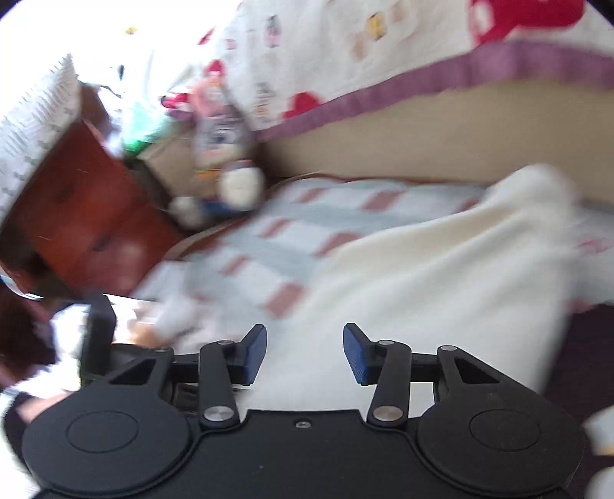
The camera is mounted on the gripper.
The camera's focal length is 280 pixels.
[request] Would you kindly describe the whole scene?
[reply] A two-fingered gripper is held over what looks like a bed, where a pale cloth lies on a patterned cover. Behind it hangs a white fabric with colourful prints and a purple border, with some colourful items in the corner. A piece of wooden furniture stands at the left, and much of the background is blurred.
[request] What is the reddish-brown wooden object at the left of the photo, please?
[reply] A wooden cabinet or drawers
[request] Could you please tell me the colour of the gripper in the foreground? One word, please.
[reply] Black
[request] Tell me whether the spot at [341, 448] is closer to the camera than the spot at [479, 166]. Write 1 for yes and 0 for no.
[reply] 1
[request] Find the depth of the red-brown wooden cabinet seen at [77, 215].
[reply] 584 millimeters
[request] need distance the spot at [341, 448] to the red-brown wooden cabinet seen at [77, 215]
[reply] 850 millimeters
